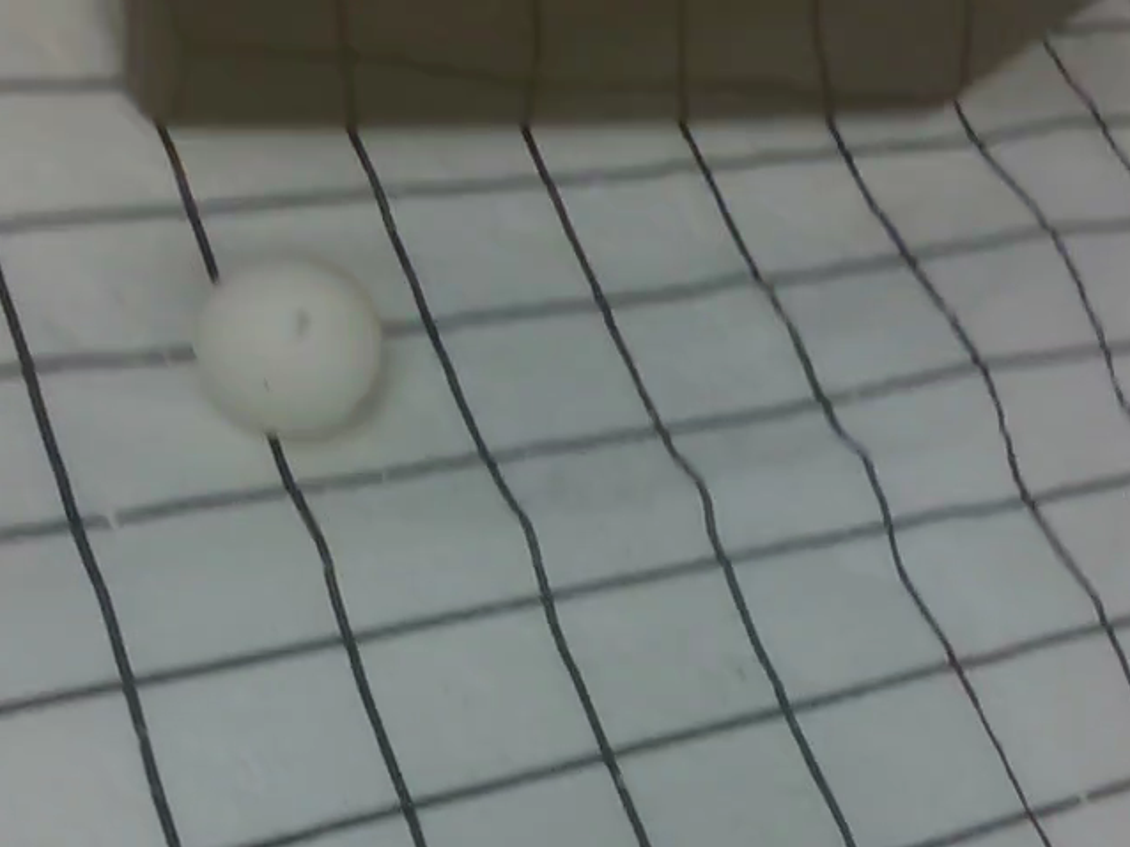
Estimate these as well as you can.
Vertical direction of the ball located at x=287, y=321 from the box located at x=232, y=59 in the frame: down
Horizontal centring requires the ball located at x=287, y=321 to move toward the right.
With the camera unmoved, the horizontal direction the box located at x=232, y=59 must move in to be centred is right.
